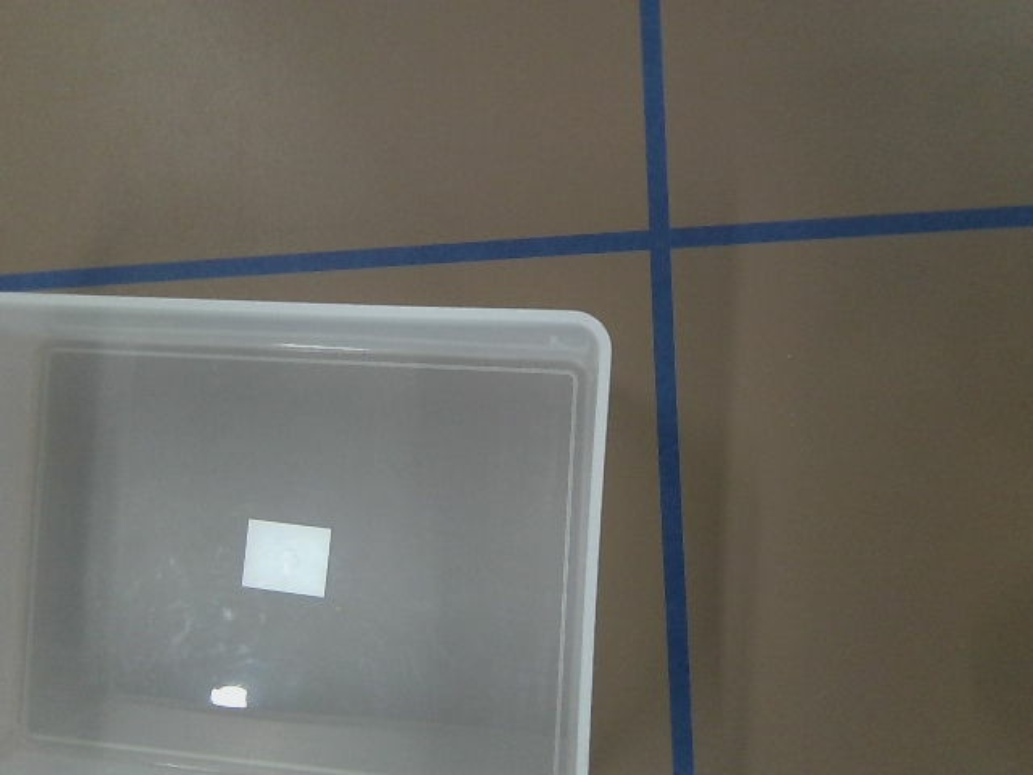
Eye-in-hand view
Q: Which side of the image centre is crowded by the translucent frosted-white rectangular plastic bin at (299, 528), left or right? Return JSON.
A: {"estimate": "left"}
Q: Would the horizontal pixel coordinate of the centre be larger than that of the translucent frosted-white rectangular plastic bin at (299, 528)? Return JSON.
A: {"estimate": "yes"}
